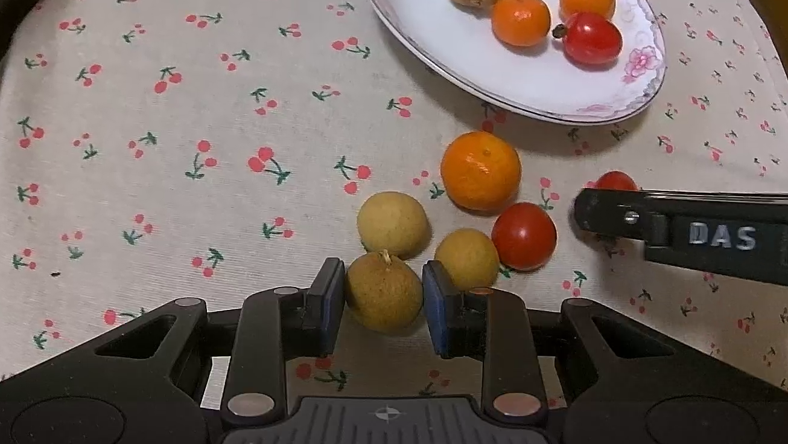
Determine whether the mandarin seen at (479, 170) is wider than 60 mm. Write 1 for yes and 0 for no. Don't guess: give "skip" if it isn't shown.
0
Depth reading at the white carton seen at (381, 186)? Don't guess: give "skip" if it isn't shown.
skip
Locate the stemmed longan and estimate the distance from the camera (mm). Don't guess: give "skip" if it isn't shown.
(384, 291), 144 mm
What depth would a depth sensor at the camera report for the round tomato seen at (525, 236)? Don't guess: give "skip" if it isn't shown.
172 mm
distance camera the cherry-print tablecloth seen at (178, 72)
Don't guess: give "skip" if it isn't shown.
200 mm
